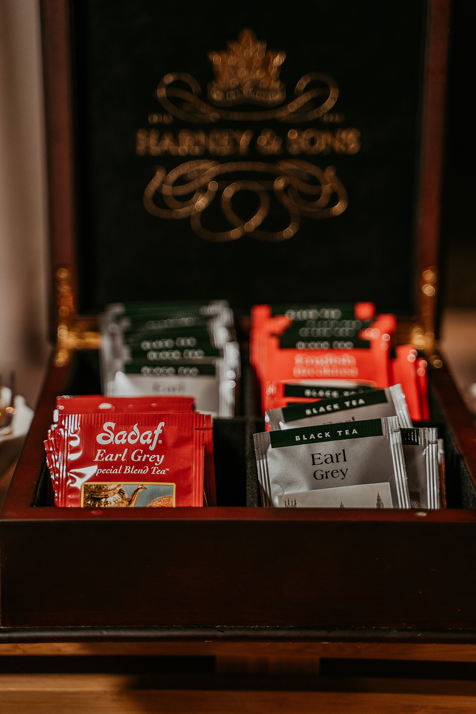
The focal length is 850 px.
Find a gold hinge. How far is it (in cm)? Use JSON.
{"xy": [427, 316], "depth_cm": 47.0}
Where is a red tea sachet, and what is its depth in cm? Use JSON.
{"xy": [127, 460], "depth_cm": 36.3}
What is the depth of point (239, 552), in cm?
31.8
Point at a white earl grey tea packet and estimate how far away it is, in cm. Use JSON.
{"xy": [334, 466], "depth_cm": 36.3}
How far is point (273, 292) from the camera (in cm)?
48.1
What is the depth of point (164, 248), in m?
0.474
